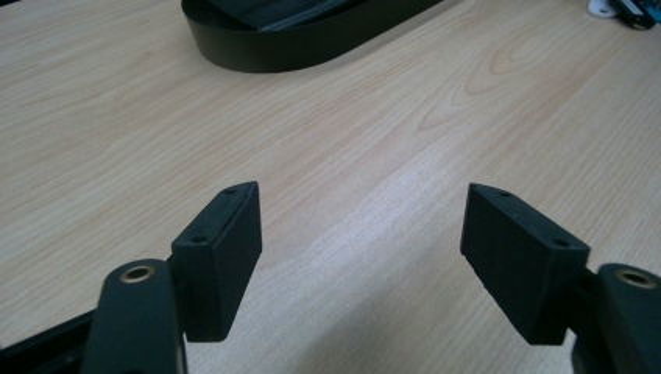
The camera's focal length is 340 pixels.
nearer the camera, pixel (186, 58) or pixel (259, 156)	pixel (259, 156)
nearer of pixel (301, 164) and pixel (181, 293)	pixel (181, 293)
pixel (264, 114) vs pixel (585, 321) closest	pixel (585, 321)
pixel (427, 86) distance from lens	9 in
pixel (264, 114) to pixel (186, 58) straight line	4 in
